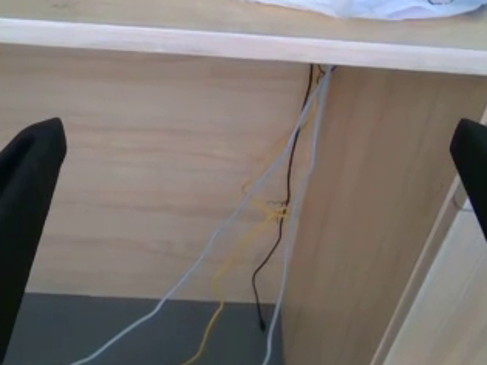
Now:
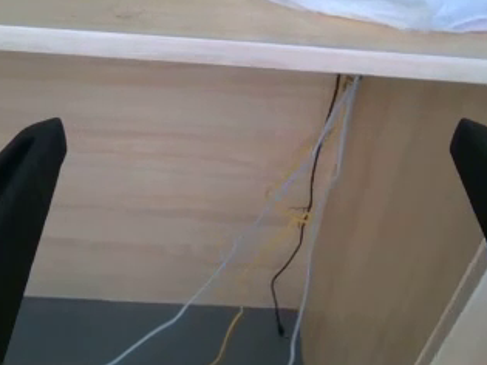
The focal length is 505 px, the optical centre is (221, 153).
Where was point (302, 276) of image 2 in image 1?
[282, 271]
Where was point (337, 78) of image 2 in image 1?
[310, 71]
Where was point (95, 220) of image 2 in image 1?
[75, 215]
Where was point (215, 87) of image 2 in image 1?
[189, 82]
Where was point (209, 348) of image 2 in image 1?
[190, 343]
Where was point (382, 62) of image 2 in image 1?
[315, 49]
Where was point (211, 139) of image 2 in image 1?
[187, 134]
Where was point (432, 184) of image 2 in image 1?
[390, 175]
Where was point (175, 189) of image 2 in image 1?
[154, 184]
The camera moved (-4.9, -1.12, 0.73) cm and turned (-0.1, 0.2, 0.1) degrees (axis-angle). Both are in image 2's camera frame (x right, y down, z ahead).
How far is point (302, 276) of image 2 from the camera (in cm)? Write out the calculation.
Match in image 1: (282, 271)
Lens distortion: small
Without the rotation = (282, 271) rotated by (0.1, -0.2, -0.1) degrees = (280, 270)
Shift in x = 280 − 302 = -22 px
Pixels from centre = 280 − 221 = 59 px
Depth = (focal length × move right − pixels from centre × move ahead) ÷ shift = (505 × (-4.9) − 59 × 0.73) ÷ (-22) = (-2474.5 − 43.07) ÷ (-22) = -2517.57 ÷ (-22) = 114.4 cm
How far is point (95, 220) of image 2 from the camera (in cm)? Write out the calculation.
Match in image 1: (75, 215)
Lens distortion: small
Without the rotation = (75, 215) rotated by (0.1, -0.2, -0.1) degrees = (73, 214)
Shift in x = 73 − 95 = -22 px
Pixels from centre = 73 − 221 = -148 px
Depth = (focal length × move right − pixels from centre × move ahead) ÷ shift = (505 × (-4.9) − (-148) × 0.73) ÷ (-22) = (-2474.5 − (-108.04)) ÷ (-22) = -2366.46 ÷ (-22) = 107.6 cm
